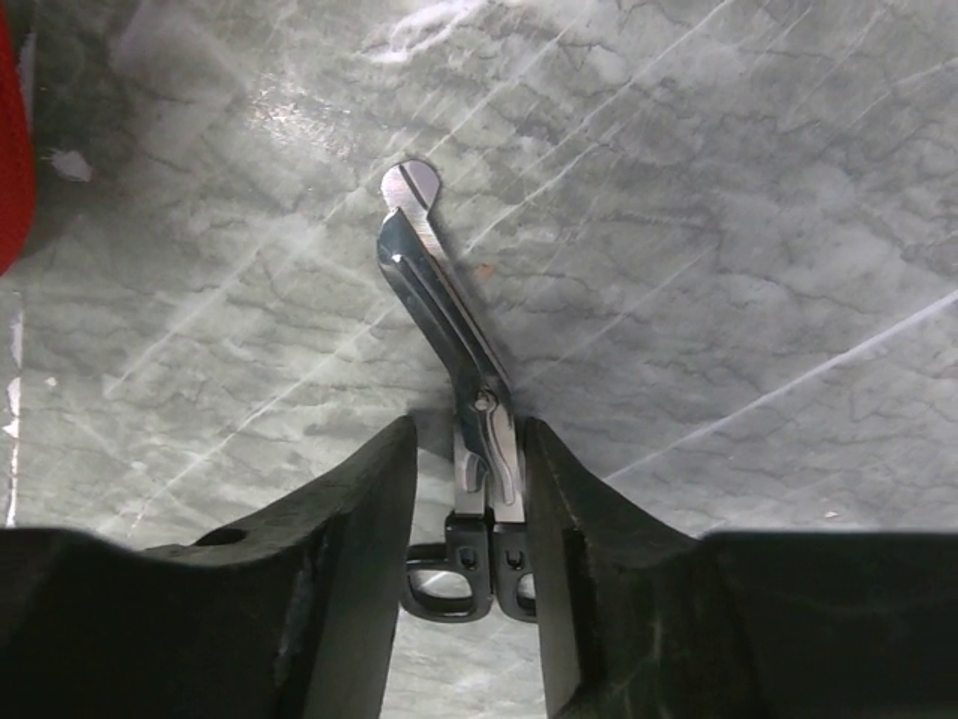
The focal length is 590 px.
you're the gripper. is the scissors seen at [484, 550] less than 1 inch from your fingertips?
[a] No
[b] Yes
[a]
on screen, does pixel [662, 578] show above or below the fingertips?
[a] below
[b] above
[a]
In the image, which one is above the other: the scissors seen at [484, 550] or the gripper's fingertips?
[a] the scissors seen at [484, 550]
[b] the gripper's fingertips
[b]
